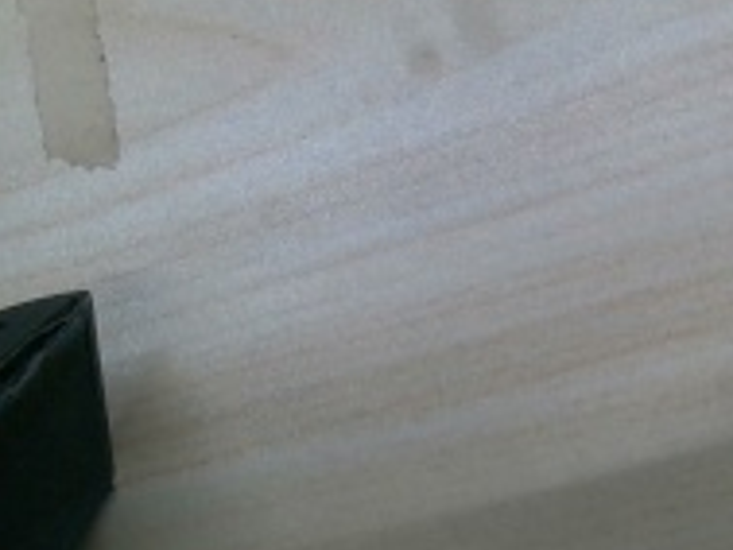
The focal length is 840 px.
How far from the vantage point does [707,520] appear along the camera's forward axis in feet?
0.308

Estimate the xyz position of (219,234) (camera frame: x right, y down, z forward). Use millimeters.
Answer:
(-18, -5, 107)

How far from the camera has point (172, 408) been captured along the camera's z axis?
10.3 cm

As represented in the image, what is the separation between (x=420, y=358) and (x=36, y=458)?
1.71 inches

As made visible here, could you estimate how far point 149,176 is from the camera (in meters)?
0.110

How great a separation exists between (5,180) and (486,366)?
65 mm

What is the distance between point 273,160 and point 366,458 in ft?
0.129

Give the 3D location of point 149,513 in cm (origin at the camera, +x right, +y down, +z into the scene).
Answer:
(-2.5, 2.8, 10.0)

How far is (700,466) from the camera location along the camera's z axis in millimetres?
95

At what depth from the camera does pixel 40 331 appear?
0.268 feet

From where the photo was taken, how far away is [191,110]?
0.111 meters

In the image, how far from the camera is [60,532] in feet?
0.263

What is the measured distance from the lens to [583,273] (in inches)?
4.01

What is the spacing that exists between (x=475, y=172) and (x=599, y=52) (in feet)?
0.077

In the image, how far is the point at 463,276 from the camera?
0.339 ft

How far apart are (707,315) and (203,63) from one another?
0.236 feet

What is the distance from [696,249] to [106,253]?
7.3cm

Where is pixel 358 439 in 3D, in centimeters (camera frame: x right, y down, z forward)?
(-0.1, 2.0, 10.0)
